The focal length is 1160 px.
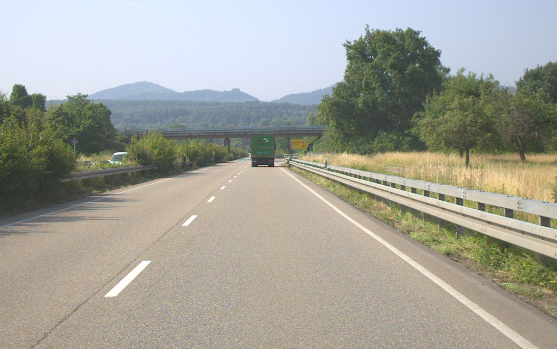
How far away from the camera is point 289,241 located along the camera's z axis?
1957 centimetres

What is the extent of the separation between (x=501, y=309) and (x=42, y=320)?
444 cm

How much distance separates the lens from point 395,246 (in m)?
18.8

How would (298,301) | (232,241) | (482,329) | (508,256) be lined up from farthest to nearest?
(232,241)
(508,256)
(298,301)
(482,329)

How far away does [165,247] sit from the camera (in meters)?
18.3

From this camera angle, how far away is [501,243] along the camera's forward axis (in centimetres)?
1635

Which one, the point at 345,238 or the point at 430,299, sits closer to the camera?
the point at 430,299

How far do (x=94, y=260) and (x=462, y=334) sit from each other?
736 centimetres

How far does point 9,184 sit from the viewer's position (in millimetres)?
30736

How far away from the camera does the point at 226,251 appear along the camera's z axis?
17692 millimetres

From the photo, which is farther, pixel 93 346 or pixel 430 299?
pixel 430 299

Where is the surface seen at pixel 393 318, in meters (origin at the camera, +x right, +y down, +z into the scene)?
(1.06, 1.32, 10.76)

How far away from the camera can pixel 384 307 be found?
452 inches

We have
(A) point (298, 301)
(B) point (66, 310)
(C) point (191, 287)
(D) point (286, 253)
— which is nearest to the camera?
(B) point (66, 310)

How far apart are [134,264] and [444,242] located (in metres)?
6.62

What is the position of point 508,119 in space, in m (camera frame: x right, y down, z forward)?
(15.46, -3.64, 77.75)

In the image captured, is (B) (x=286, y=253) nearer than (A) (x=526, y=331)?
No

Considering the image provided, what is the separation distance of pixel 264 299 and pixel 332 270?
3200 millimetres

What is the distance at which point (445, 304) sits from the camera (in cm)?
1176

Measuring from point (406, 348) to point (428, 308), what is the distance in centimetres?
239

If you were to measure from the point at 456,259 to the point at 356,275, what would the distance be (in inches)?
104

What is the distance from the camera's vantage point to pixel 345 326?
10238mm

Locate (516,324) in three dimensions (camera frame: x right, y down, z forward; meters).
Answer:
(2.13, 1.33, 10.38)
